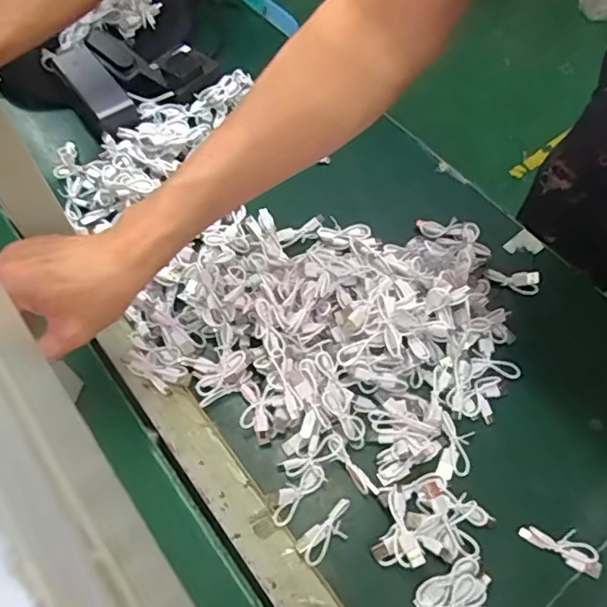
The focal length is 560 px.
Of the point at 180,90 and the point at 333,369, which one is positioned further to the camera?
the point at 180,90

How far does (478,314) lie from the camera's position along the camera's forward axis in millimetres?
543

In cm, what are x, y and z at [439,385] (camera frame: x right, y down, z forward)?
(12.6, 7.6, 51.8)

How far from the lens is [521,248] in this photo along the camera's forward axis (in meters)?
0.620

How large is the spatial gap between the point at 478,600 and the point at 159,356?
34.5 centimetres

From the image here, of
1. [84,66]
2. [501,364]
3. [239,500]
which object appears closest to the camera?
[239,500]

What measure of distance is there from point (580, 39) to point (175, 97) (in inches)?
74.22

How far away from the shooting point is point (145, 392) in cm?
53.7

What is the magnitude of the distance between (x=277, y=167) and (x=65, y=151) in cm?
36.4

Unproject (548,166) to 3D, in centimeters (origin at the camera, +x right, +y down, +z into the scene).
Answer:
(29.8, -16.7, 68.5)

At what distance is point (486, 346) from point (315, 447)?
0.199 m

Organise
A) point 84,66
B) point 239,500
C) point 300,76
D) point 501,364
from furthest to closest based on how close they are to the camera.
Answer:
point 84,66, point 501,364, point 239,500, point 300,76

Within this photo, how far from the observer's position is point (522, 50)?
206.0cm

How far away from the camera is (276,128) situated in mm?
411

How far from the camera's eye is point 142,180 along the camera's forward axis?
0.617 meters

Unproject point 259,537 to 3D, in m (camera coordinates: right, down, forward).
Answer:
(-0.037, 0.196, 0.473)

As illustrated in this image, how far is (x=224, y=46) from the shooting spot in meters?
0.779

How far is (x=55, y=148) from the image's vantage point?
2.307 feet

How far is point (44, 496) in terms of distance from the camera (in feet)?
0.237

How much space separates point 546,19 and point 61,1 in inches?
77.23

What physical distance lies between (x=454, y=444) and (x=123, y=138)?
503 mm

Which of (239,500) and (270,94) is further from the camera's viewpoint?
(239,500)

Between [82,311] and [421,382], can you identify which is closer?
[82,311]
